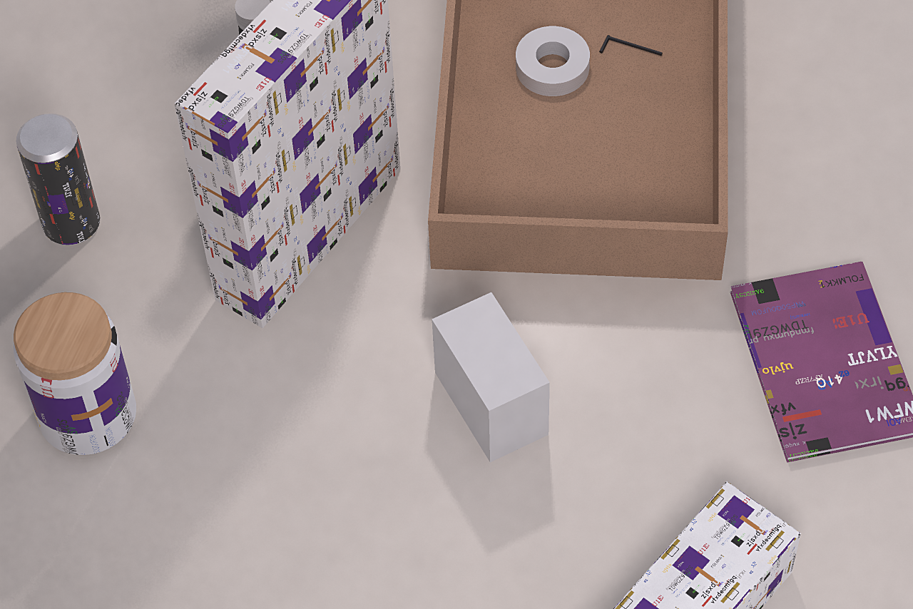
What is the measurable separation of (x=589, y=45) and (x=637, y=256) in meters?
0.268

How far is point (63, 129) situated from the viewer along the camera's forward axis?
194.1 cm

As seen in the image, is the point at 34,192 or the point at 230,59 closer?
the point at 230,59

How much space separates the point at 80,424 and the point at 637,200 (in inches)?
21.52

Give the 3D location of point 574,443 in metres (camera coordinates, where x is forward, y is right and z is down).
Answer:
(1.913, 0.101, 0.118)

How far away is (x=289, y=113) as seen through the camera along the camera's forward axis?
1.821m

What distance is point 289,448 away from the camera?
1.917m

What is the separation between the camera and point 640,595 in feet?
5.758

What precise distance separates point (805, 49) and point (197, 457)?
70.7 centimetres

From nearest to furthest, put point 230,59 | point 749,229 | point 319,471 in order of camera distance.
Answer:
point 230,59, point 319,471, point 749,229

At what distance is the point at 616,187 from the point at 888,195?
24.8 cm

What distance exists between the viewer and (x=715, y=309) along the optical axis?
78.09 inches

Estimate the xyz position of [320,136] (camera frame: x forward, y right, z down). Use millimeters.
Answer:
(1893, -115, -142)

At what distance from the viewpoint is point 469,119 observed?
82.76 inches

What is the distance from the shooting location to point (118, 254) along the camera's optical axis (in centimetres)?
203.1

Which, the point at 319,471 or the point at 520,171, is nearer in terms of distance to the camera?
the point at 319,471

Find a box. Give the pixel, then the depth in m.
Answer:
[289, 144], 1.849 m

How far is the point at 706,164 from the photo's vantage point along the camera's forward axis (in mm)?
2067
